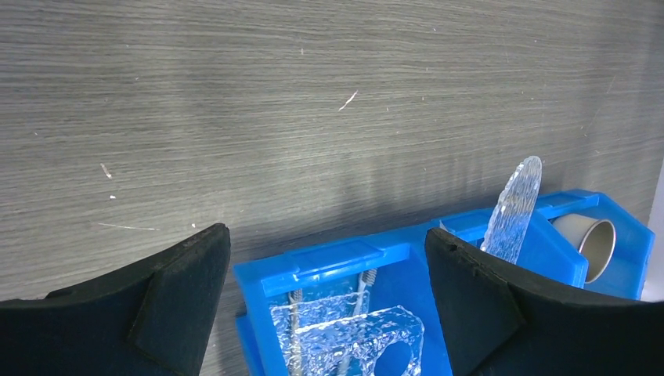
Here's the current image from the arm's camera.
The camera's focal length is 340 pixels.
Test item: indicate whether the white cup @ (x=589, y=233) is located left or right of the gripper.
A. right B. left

A

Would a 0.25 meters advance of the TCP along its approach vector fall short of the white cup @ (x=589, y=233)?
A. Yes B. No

B

